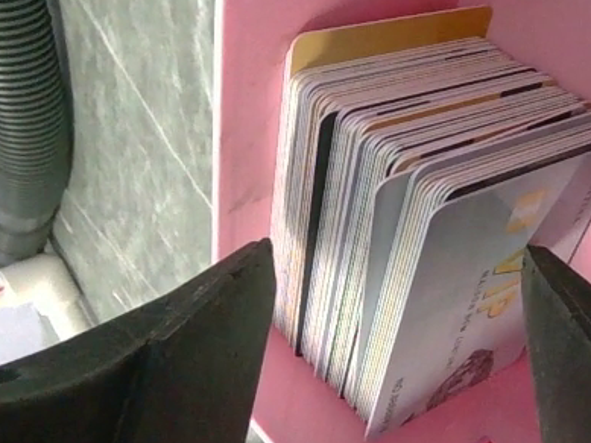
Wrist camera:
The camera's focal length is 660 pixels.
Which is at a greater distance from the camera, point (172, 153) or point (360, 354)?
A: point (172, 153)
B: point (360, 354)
A
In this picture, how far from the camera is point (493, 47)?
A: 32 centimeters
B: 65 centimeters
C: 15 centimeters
C
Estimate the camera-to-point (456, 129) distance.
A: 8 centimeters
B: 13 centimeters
B
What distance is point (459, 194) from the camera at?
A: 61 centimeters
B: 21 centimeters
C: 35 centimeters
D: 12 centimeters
D
